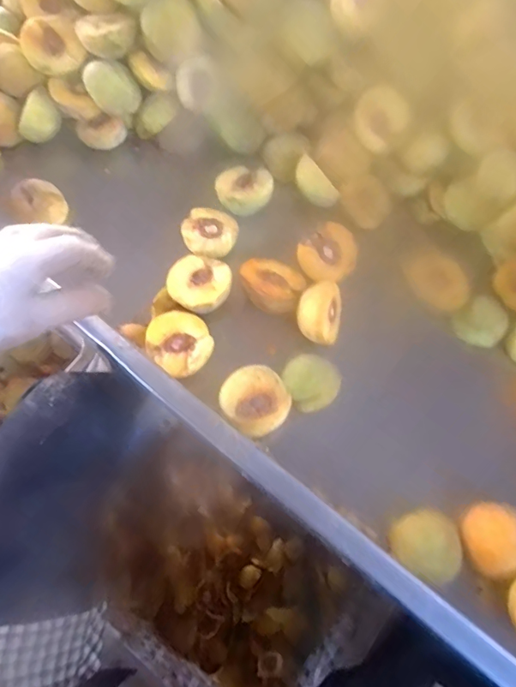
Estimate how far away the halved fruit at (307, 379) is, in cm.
45.4
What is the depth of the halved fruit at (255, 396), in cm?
41.8
